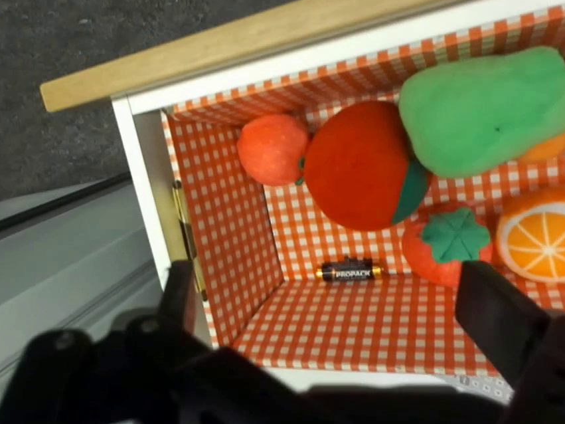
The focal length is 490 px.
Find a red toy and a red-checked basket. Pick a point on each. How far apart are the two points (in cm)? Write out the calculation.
Red toy: pixel (357, 167), depth ≈ 29.2 cm
Red-checked basket: pixel (228, 226), depth ≈ 36.0 cm
Gap across the image ≈ 8.6 cm
Depth gap = 36.0 - 29.2 = 6.8 cm
Total distance = √(gap across the image² + depth gap²) = √(8.6² + 6.8²) = 11.0 cm
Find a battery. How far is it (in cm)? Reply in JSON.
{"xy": [350, 270], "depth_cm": 37.9}
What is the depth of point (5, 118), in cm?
146.7
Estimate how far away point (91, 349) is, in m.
0.110
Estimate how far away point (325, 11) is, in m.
0.232
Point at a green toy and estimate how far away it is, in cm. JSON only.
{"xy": [494, 111], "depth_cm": 23.4}
